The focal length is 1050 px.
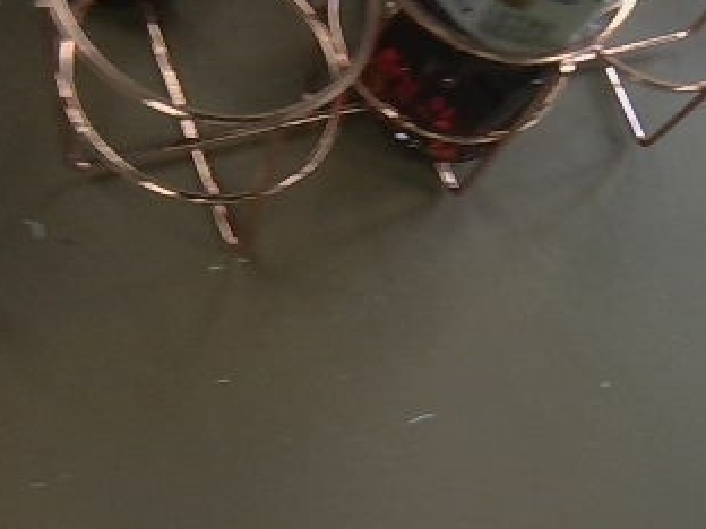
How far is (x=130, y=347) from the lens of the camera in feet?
1.260

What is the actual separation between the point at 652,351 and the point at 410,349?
9.8 centimetres

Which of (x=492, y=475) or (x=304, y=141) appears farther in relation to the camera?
(x=304, y=141)

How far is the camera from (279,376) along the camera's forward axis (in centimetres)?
38.8

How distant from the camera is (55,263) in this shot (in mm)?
390

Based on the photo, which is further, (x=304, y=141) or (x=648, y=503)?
(x=304, y=141)

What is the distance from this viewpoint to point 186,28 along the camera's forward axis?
424 mm

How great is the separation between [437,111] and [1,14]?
0.560 ft

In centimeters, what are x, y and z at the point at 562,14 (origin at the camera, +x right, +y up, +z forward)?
(6.4, 7.6, 31.8)

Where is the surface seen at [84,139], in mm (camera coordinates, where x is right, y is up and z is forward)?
(-99, 47, 405)

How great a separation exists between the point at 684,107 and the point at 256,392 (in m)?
0.218

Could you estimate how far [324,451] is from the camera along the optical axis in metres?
0.381

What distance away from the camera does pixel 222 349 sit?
0.388m

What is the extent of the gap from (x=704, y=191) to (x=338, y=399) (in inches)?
7.07

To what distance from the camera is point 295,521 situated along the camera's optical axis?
373 millimetres

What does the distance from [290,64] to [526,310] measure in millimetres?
136

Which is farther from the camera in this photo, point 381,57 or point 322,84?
point 322,84

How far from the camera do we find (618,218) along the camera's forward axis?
42.5cm

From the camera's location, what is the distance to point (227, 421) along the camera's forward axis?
38.1 cm

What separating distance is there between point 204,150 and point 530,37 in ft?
0.460

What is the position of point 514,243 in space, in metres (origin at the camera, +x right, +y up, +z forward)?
(0.064, 0.009, 0.415)
